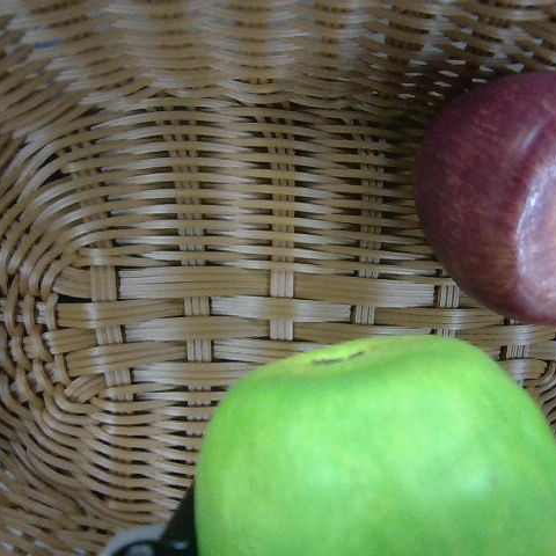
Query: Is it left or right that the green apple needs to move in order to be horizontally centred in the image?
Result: Left
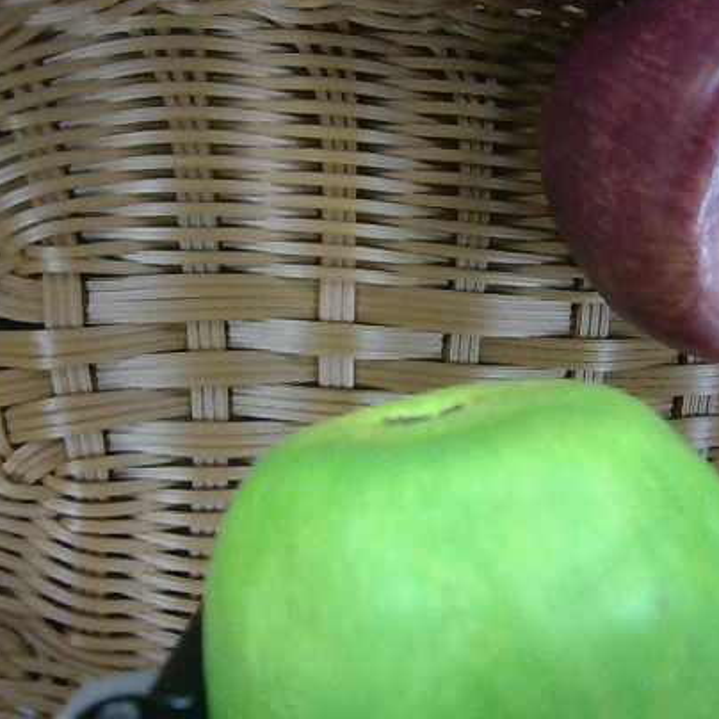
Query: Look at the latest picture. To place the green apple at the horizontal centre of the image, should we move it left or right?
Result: Left
